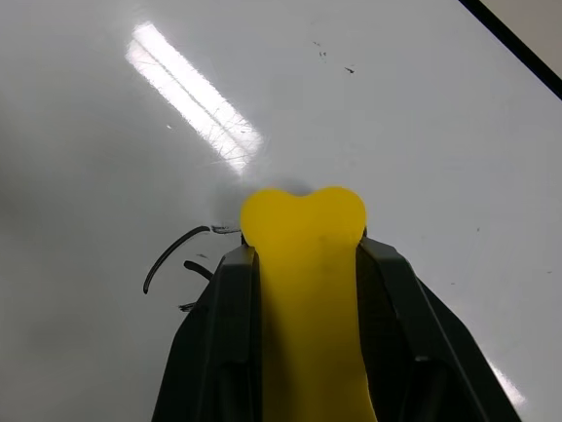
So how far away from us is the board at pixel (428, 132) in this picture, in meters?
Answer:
~0.113 m
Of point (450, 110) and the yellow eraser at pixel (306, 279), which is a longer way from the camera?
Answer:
point (450, 110)
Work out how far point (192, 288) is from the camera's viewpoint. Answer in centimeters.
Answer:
~10.5 cm
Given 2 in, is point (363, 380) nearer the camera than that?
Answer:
no
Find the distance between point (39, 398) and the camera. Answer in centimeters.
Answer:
~10.0 cm
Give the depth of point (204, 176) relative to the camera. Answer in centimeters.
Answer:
~10.8 cm
